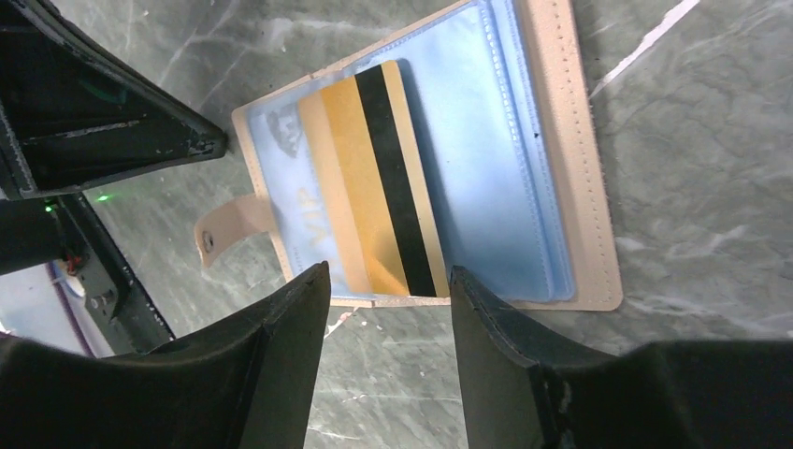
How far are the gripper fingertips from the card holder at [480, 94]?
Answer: Around 70 mm.
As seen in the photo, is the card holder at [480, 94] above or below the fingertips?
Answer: Above.
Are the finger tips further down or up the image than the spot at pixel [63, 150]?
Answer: Down.
